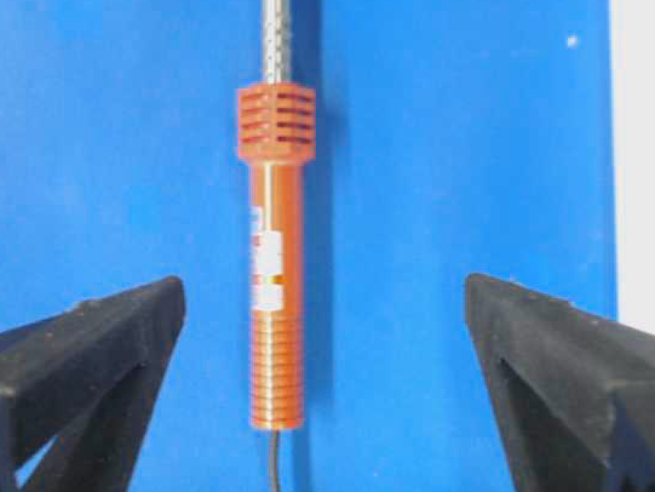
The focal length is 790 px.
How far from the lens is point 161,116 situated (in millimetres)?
258

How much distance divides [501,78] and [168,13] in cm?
11.1

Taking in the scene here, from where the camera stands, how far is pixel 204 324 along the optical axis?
10.11 inches

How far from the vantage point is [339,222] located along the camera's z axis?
0.26 m

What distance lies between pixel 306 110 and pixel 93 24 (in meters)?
0.08

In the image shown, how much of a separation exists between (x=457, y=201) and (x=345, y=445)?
3.44 inches

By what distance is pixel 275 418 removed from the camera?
239 millimetres

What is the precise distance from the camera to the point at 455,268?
257 mm

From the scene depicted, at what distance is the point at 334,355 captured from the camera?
0.26 m

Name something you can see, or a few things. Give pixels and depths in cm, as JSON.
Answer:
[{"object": "orange handle", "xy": [274, 316], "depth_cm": 24.1}]

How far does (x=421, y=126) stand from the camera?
259mm

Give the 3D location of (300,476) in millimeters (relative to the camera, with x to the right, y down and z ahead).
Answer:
(-9, 75, 256)

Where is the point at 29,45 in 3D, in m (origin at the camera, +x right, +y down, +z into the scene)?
(-0.098, -0.066, 0.259)

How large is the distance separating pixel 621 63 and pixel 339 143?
9.7 cm

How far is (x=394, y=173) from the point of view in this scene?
25.8cm
